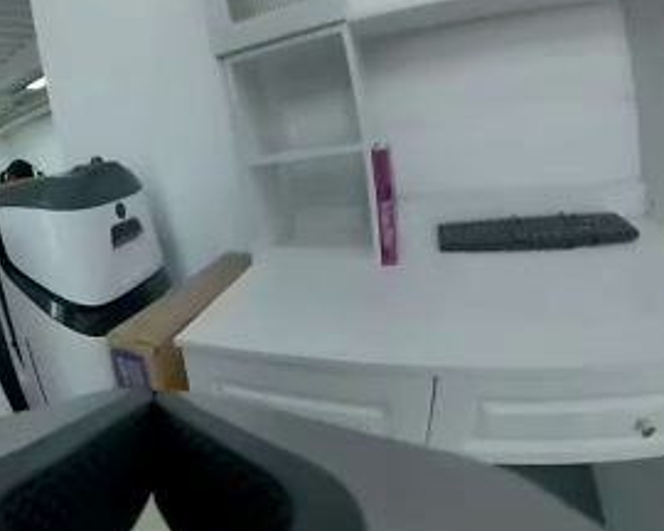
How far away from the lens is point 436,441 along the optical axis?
1.868ft

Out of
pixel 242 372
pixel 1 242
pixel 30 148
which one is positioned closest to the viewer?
pixel 242 372

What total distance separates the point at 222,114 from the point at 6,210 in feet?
2.543

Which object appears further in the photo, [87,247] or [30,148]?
[30,148]

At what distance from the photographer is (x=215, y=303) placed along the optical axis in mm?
733

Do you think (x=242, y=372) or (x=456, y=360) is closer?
(x=456, y=360)

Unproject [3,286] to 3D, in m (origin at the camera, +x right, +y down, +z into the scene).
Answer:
(-0.951, 0.105, 0.819)

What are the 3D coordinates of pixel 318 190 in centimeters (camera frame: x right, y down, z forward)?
(-3.4, -22.4, 115.4)

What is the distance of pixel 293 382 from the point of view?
58.0 centimetres

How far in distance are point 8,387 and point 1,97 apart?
473.2 cm

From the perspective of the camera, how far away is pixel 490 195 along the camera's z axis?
3.476 feet

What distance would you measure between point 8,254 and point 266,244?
0.770 metres

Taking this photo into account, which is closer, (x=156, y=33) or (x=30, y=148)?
(x=156, y=33)

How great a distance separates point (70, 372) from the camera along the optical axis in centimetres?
89.7

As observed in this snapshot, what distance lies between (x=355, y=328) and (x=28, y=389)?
107.6 centimetres

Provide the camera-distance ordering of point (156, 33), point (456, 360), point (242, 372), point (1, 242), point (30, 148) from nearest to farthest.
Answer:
point (456, 360) → point (242, 372) → point (1, 242) → point (156, 33) → point (30, 148)

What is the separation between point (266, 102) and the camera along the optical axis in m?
0.997

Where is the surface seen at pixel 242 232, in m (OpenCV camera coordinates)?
(-0.305, -0.113, 1.292)

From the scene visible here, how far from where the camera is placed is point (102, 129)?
1.302m

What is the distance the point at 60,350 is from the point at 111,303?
21.3 centimetres

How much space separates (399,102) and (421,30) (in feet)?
0.651

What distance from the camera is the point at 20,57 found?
2.799 meters

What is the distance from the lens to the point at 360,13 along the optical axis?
0.702 meters
